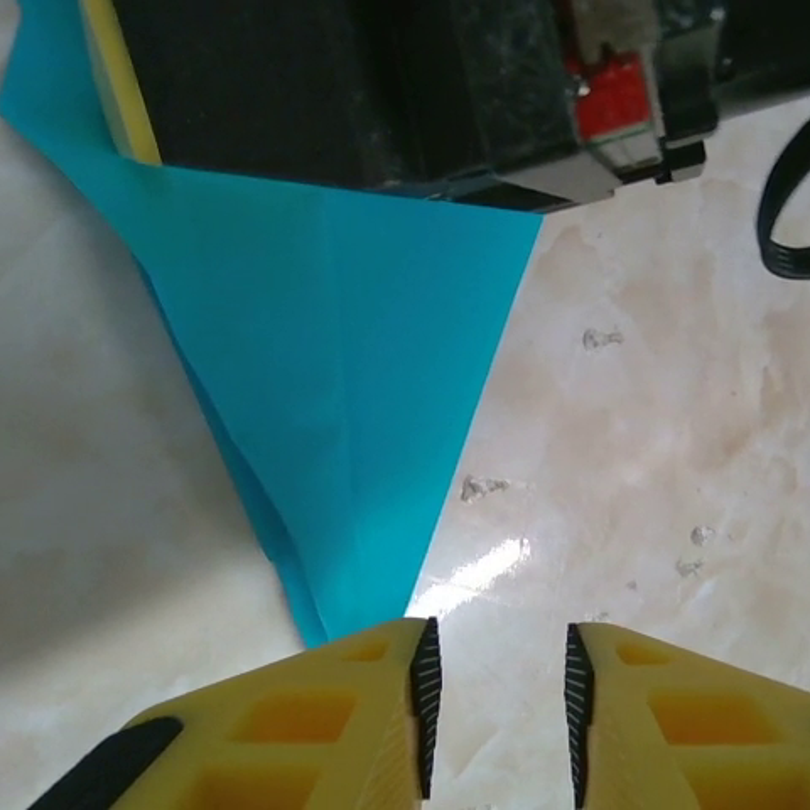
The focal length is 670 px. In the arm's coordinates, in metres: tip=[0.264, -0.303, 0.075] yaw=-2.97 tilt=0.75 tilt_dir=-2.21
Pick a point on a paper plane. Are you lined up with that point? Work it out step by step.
Paper plane: at (340, 373)
Going straight down, the gripper lands at: (347, 575)
Error right in the image ≈ -0.002 m
Error up in the image ≈ 0.043 m
Image right, in the arm's axes = (cos(yaw), sin(yaw)) = (cos(-2.97), sin(-2.97)) = (-0.985, -0.171)
Image up, in the arm's axes = (-sin(yaw), cos(yaw)) = (0.171, -0.985)
Move = error right × image right + error up × image up = -0.002 × (-0.985, -0.171) + 0.043 × (0.171, -0.985) = (0.009, -0.042) m
Goal = tip + move = (0.264, -0.303) + (0.009, -0.042) = (0.273, -0.345) m
Length of the move = √(0.009² + (-0.042)²) = 0.043 m
Lined up (within 0.02 m)? 0.043 ≥ 0.02, so no
